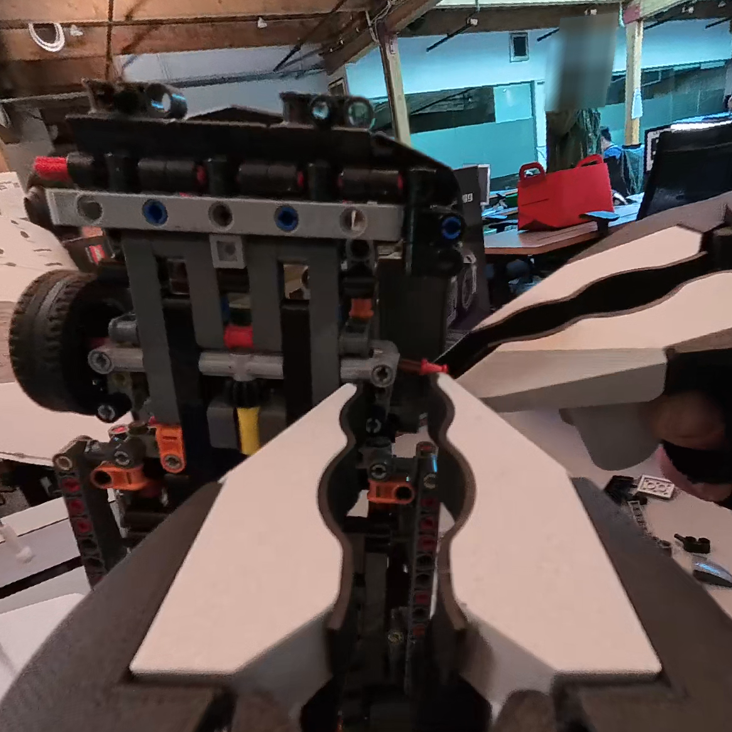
The scene depth at the surface at x=29, y=665 is 6.2cm.
Taking depth into account, the surface at x=385, y=447 and the surface at x=402, y=540 are 3.3cm apart.
The surface at x=135, y=242 has a depth from the camera of 13.6cm.
